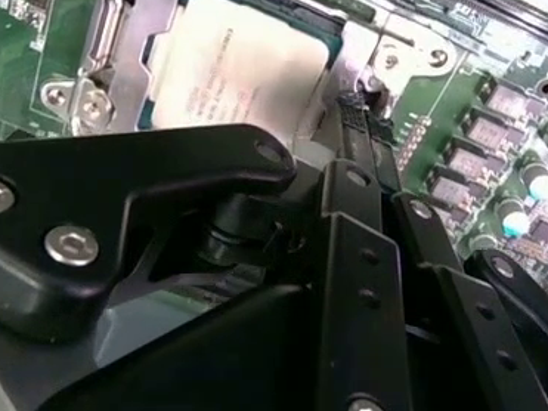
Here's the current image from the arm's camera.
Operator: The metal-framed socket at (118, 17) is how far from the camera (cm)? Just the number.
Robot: 15.2
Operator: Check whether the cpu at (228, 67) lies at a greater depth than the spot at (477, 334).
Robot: yes
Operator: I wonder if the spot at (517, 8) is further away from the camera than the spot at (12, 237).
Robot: yes
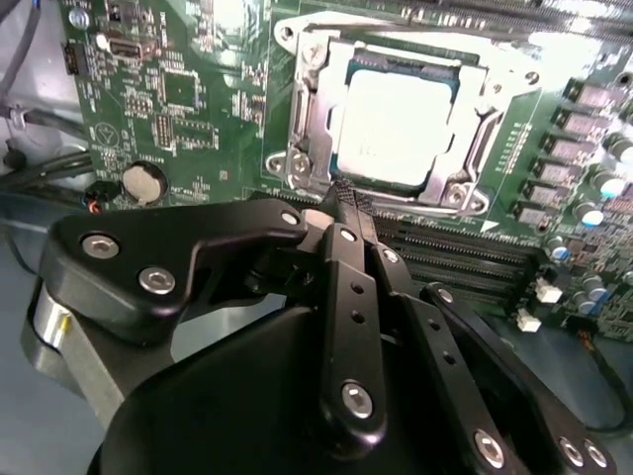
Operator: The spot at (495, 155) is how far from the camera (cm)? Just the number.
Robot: 16.4
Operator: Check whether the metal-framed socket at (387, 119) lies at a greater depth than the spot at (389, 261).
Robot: yes
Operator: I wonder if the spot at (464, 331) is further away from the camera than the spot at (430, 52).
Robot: no
